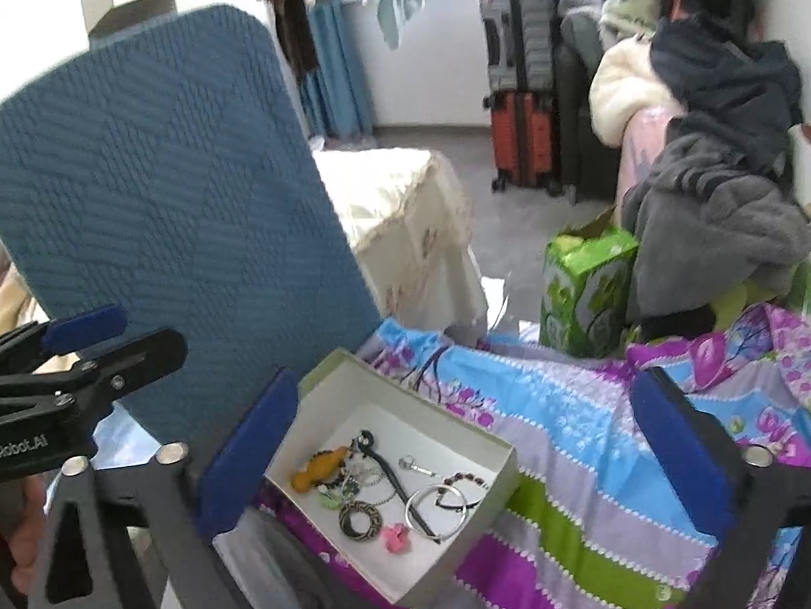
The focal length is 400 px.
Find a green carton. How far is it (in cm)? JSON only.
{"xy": [589, 262], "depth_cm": 75.9}
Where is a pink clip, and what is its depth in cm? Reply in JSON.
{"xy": [396, 535], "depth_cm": 33.7}
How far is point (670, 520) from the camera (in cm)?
31.0
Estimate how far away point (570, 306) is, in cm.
79.8
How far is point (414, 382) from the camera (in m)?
0.508
